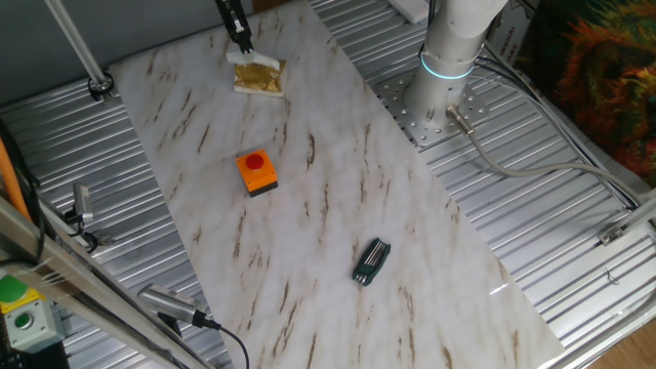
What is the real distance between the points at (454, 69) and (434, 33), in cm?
9.8
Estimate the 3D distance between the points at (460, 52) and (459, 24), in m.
0.084
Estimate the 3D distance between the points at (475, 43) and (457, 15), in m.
0.103
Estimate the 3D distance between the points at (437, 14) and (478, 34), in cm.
9.5
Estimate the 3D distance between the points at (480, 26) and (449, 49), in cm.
8.2
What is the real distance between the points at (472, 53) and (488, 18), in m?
0.103
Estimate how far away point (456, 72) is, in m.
1.076
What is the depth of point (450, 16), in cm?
94.2
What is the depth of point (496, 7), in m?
0.917
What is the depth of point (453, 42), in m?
0.999
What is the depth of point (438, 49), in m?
1.036
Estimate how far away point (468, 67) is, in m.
1.082
